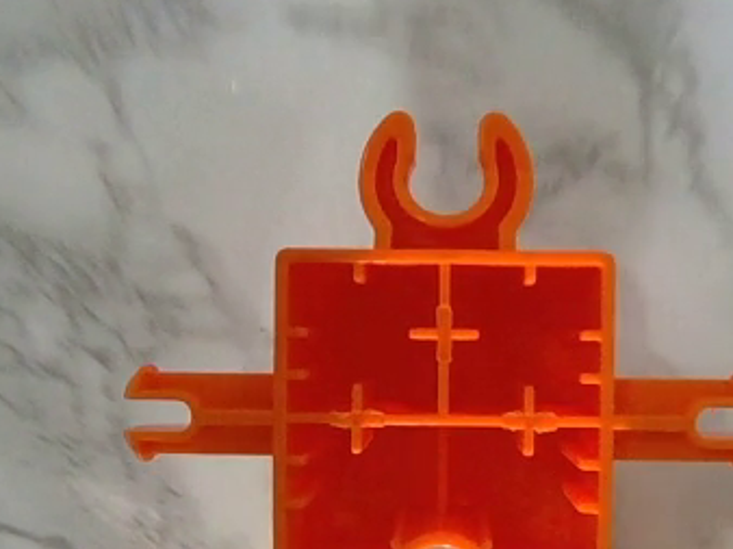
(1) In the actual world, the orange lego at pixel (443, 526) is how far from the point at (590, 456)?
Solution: approximately 0.015 m
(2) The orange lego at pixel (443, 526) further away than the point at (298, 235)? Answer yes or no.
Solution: no
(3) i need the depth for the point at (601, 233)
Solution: approximately 0.120 m
